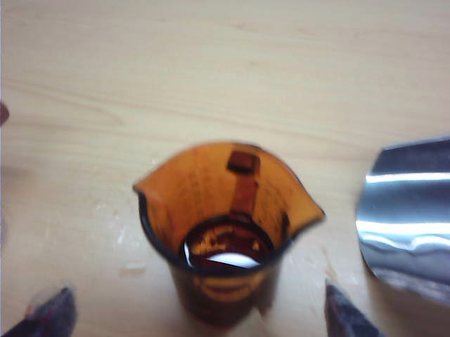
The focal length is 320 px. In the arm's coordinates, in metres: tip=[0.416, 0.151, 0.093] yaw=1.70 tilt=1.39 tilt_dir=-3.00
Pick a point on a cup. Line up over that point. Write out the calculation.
Cup: pixel (223, 208)
Where the gripper would land: (199, 291)
Error right in the image ≈ 0.004 m
Error up in the image ≈ 0.062 m
Image right, in the arm's axes = (cos(yaw), sin(yaw)) = (cos(1.70), sin(1.70)) = (-0.129, 0.992)
Image up, in the arm's axes = (-sin(yaw), cos(yaw)) = (-0.992, -0.129)
Move = error right * image right + error up * image up = 0.004 * (-0.129, 0.992) + 0.062 * (-0.992, -0.129) = (-0.062, -0.004) m
Goal = tip + move = (0.416, 0.151) + (-0.062, -0.004) = (0.354, 0.147) m
Length of the move = sqrt((-0.062)^2 + (-0.004)^2) = 0.062 m
Lined up to begin with (within 0.02 m)? 0.062 >= 0.02, so no
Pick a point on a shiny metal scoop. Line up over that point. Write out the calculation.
Shiny metal scoop: pixel (403, 208)
Where the gripper would land: (199, 291)
Error right in the image ≈ 0.100 m
Error up in the image ≈ 0.070 m
Image right, in the arm's axes = (cos(yaw), sin(yaw)) = (cos(1.70), sin(1.70)) = (-0.129, 0.992)
Image up, in the arm's axes = (-sin(yaw), cos(yaw)) = (-0.992, -0.129)
Move = error right * image right + error up * image up = 0.100 * (-0.129, 0.992) + 0.070 * (-0.992, -0.129) = (-0.082, 0.090) m
Goal = tip + move = (0.416, 0.151) + (-0.082, 0.090) = (0.334, 0.241) m
Length of the move = sqrt((-0.082)^2 + 0.090^2) = 0.122 m
Lined up to begin with (within 0.02 m)? 0.122 >= 0.02, so no
